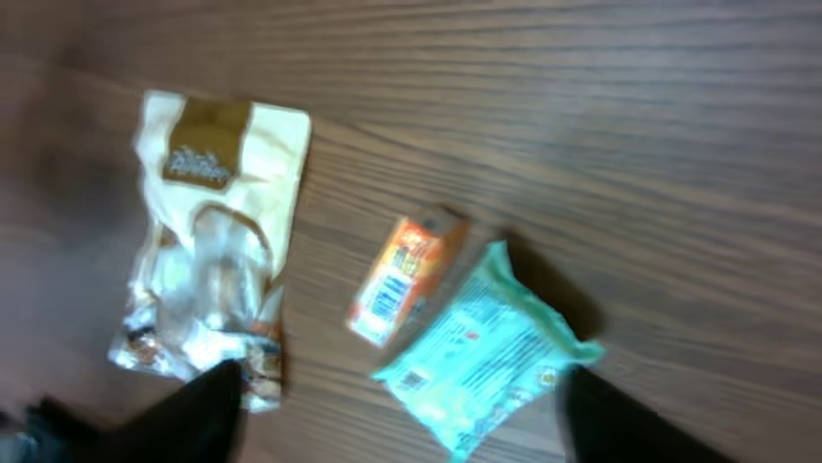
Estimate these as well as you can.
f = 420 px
Gripper needs to face the beige pouch seen at (221, 149). What's the shift across and up/down?
=> 13.0 centimeters left and 0.2 centimeters up to line up with the beige pouch seen at (221, 149).
Is the target, the green packet seen at (489, 358), left or right of where the fingers are?
=> right
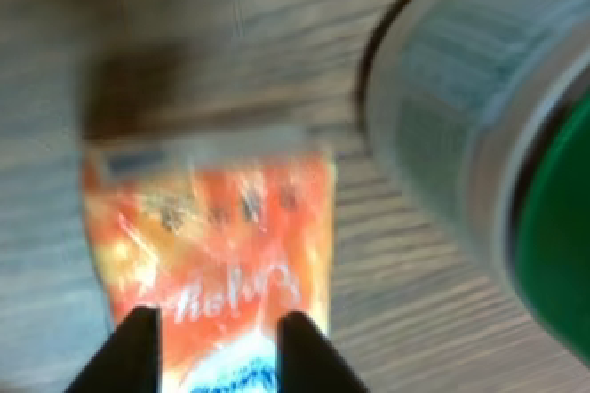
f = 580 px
Gripper needs to face the orange snack packet seen at (208, 203). What's the shift across and up/down?
=> 0.3 centimeters left and 1.3 centimeters up to line up with the orange snack packet seen at (208, 203).
